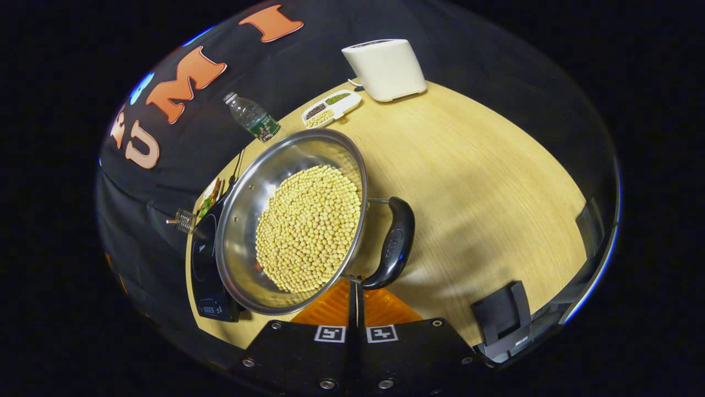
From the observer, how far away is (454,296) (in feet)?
0.395

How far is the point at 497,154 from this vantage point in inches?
6.31

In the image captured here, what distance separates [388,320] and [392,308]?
0.040 ft

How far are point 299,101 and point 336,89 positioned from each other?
0.174 meters

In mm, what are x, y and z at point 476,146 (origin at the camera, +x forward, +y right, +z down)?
(179, 159, -83)

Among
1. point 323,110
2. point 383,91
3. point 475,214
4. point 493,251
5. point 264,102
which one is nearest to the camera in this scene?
point 493,251

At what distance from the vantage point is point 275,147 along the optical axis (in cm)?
25.5

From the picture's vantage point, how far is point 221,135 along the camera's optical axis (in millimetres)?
535

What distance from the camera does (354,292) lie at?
107 millimetres

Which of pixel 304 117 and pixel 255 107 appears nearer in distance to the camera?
pixel 255 107

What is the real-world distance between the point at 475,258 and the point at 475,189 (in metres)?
0.083

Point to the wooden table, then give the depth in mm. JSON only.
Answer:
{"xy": [468, 182], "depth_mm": 166}

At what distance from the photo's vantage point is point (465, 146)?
0.187 m

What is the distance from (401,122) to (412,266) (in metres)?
0.244

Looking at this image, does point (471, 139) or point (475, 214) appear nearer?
point (475, 214)

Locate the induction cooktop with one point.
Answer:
(204,275)

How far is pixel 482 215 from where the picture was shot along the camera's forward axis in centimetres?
14.4

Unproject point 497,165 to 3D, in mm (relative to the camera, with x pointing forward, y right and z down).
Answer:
(155, 172, -51)

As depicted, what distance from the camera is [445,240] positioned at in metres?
0.152
